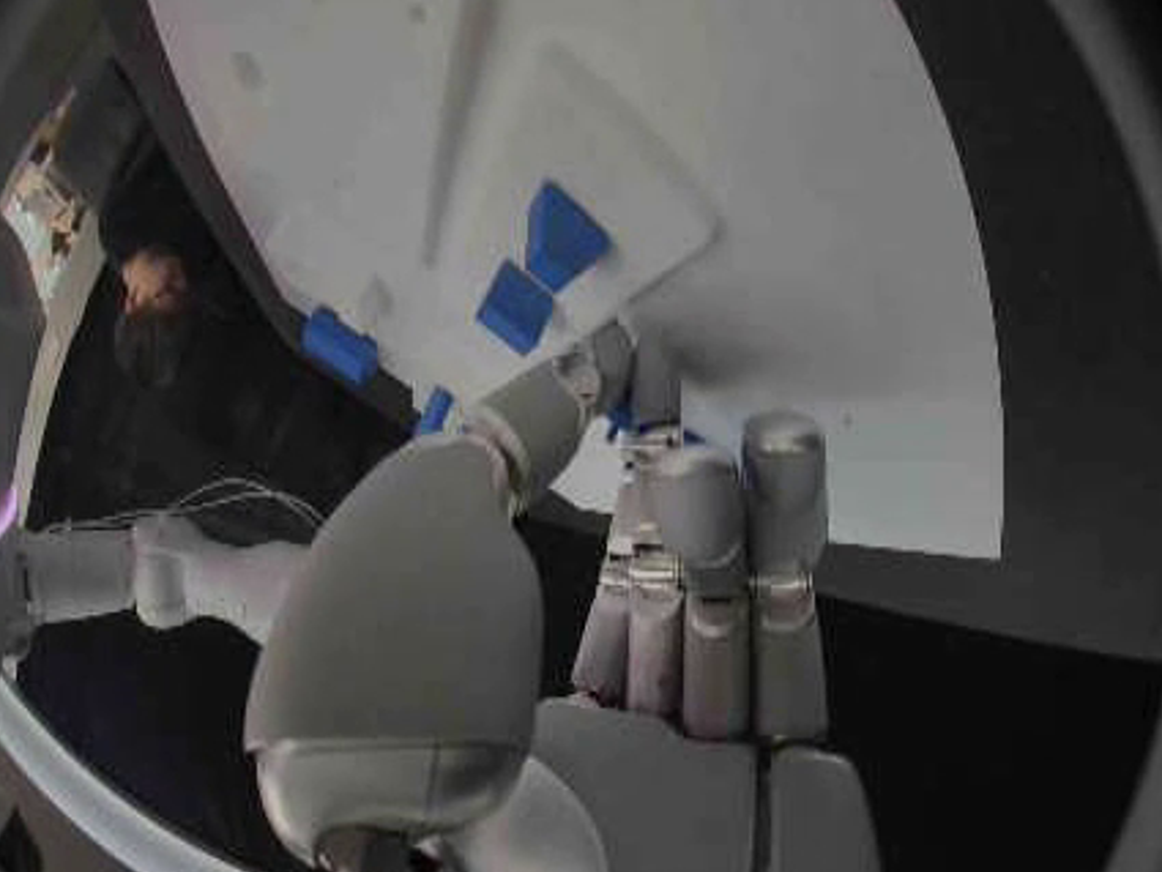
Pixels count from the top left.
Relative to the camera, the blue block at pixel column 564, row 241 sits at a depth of 0.079 m.
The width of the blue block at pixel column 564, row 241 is 0.018 m.
